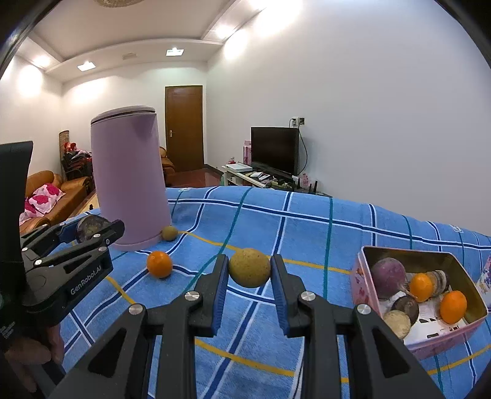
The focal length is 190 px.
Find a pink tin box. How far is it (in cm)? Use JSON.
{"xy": [359, 276], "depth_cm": 18.8}
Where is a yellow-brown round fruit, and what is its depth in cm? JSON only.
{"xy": [249, 268], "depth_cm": 10.7}
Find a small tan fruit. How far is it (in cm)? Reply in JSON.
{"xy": [169, 233], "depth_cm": 30.1}
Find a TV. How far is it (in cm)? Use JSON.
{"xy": [274, 150], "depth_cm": 186.5}
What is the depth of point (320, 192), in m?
1.585
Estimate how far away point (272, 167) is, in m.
1.954
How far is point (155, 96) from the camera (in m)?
3.289
